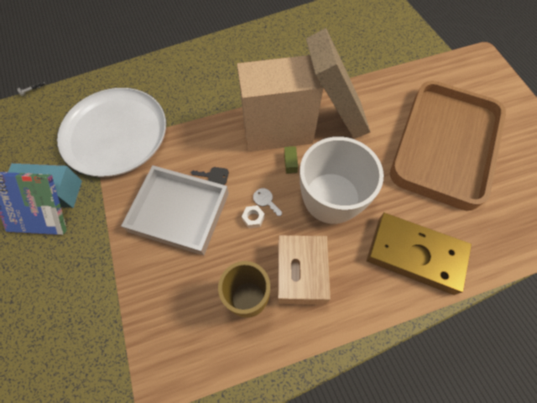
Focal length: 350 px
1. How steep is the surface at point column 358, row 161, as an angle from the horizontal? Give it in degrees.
83°
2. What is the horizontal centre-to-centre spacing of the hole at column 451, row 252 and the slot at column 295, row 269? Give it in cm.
19.5 cm
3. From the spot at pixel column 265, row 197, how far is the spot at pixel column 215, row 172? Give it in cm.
8.3 cm
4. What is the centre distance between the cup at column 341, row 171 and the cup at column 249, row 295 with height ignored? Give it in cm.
17.9 cm
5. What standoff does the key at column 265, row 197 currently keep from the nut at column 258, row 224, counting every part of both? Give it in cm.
0.6 cm
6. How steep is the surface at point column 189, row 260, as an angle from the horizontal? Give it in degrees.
0°
